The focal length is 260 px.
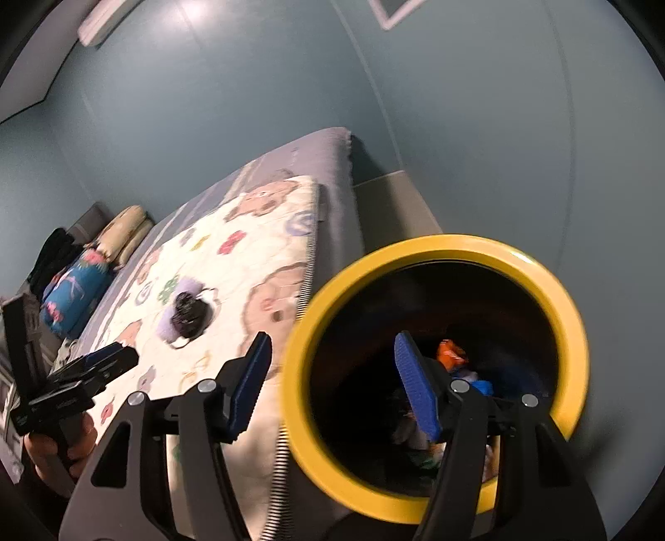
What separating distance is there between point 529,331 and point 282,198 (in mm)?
578

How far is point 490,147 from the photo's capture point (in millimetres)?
350

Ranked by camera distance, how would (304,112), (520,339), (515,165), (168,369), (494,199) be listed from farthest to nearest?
1. (304,112)
2. (494,199)
3. (168,369)
4. (515,165)
5. (520,339)

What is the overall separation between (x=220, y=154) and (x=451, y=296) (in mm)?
1804

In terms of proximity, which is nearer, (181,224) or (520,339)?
(520,339)

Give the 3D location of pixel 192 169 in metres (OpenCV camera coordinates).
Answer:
(-1.071, -0.756, 1.617)

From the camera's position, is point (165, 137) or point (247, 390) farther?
point (165, 137)

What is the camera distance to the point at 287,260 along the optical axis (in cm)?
41.5

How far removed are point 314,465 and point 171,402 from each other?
136 mm

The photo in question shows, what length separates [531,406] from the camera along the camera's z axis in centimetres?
5.9

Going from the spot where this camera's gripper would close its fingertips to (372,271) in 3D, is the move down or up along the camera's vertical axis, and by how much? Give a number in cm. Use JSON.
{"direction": "up", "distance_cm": 3.5}

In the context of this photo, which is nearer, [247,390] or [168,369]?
[247,390]

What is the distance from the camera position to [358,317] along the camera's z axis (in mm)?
290

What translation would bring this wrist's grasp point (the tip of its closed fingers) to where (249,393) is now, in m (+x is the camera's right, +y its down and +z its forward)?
(-0.032, 0.009, -0.046)

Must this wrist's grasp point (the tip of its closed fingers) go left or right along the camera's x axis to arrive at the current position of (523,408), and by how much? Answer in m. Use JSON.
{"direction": "right", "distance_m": 0.065}

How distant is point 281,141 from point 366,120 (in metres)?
0.577

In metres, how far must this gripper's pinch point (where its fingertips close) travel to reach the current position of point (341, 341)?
0.157

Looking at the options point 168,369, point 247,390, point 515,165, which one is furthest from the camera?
point 168,369

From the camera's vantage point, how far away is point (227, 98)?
4.226 ft

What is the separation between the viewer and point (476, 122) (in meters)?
0.357

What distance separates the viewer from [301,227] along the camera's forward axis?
1.600 ft

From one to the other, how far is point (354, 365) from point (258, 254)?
27.8 centimetres

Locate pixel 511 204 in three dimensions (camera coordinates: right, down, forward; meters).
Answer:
(0.308, -0.114, 0.354)

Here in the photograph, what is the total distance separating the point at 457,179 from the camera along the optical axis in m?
0.614

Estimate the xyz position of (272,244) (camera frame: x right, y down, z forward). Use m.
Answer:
(-0.115, -0.047, 0.467)

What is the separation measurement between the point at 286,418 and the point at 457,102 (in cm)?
58.3

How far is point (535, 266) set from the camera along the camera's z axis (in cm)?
18.5
